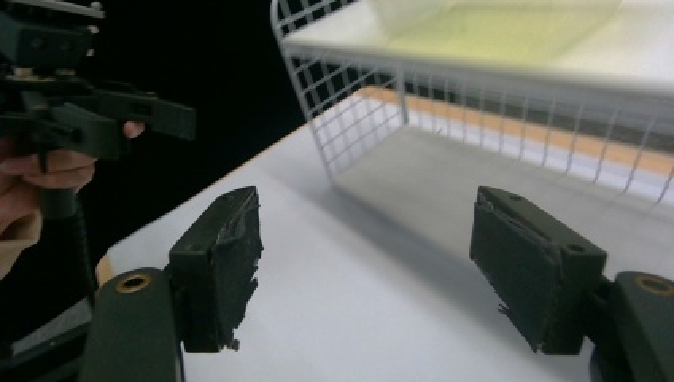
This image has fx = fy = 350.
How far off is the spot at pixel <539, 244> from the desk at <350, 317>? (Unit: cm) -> 27.8 cm
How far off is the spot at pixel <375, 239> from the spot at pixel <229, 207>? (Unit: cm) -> 31.4 cm
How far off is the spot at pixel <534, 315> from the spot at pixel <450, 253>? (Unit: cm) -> 27.6 cm
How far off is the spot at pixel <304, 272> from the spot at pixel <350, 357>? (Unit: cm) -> 11.0 cm
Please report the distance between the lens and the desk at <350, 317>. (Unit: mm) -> 329 mm
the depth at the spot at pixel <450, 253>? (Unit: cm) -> 34.1 cm
